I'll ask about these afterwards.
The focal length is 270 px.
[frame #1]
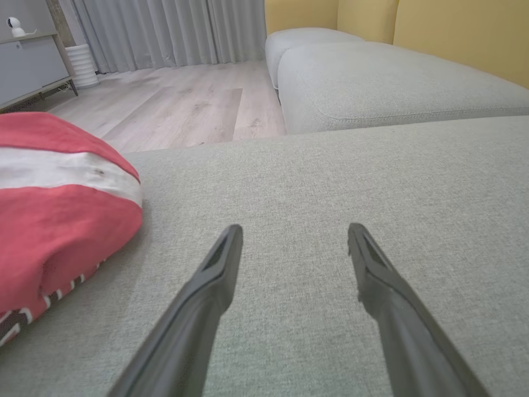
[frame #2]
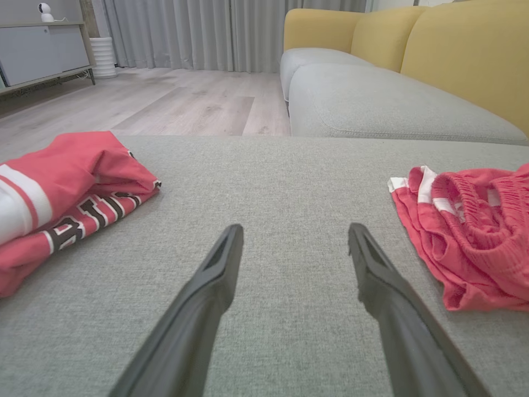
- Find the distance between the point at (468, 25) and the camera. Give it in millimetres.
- around 907 mm
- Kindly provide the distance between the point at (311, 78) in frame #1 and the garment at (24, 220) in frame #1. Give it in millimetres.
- around 778 mm
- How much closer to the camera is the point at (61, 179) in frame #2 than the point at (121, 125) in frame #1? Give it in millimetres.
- 1488 mm
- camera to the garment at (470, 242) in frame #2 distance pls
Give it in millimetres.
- around 165 mm
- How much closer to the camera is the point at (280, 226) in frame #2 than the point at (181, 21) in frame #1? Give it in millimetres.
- 2932 mm
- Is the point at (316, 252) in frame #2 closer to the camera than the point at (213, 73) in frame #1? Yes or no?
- yes
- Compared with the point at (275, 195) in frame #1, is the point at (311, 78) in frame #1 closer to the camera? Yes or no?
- no
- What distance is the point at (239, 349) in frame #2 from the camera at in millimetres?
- around 146 mm
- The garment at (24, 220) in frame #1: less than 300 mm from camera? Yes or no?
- yes
